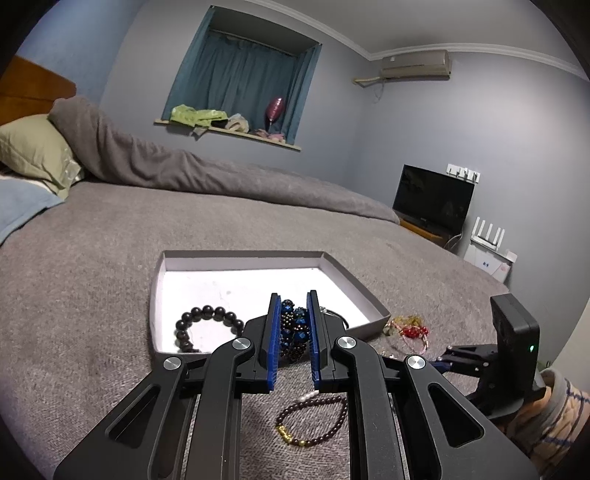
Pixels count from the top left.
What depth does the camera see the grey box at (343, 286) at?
39 centimeters

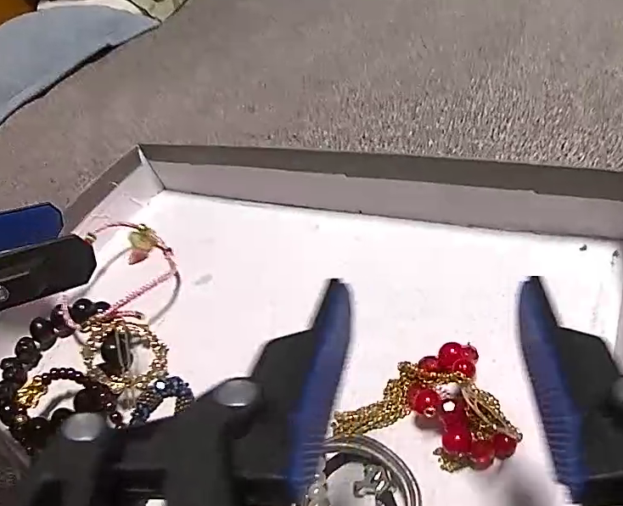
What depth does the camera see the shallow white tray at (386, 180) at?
23 centimeters

